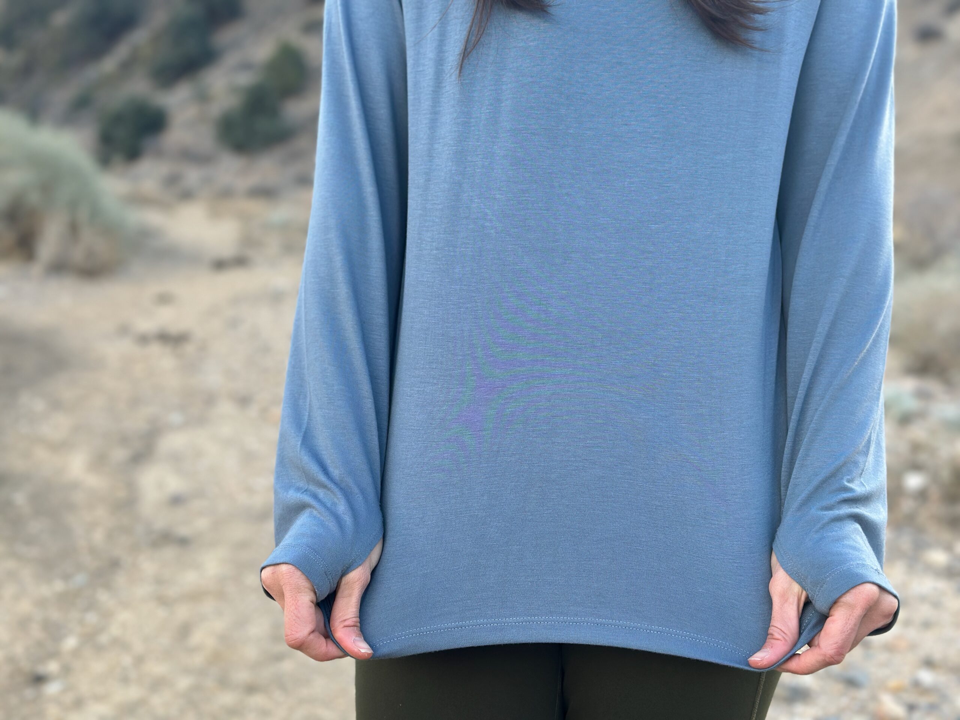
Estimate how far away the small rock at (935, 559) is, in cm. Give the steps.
Endpoints: (921, 558), (950, 558)
Real span: about 10.1 cm
Span in the image = 950 - 921 = 29 px
Focal length: about 850 px
Depth = focal length * real span / span in the image = 850 * 10.1 / 29 = 296.0 cm
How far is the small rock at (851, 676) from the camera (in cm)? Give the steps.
Endpoints: (838, 673), (868, 683)
Real span: about 9.0 cm
Span in the image = sqrt((868 - 838)^2 + (683 - 673)^2) = 32 px
Depth = focal length * real span / span in the image = 850 * 9.0 / 32 = 239.1 cm
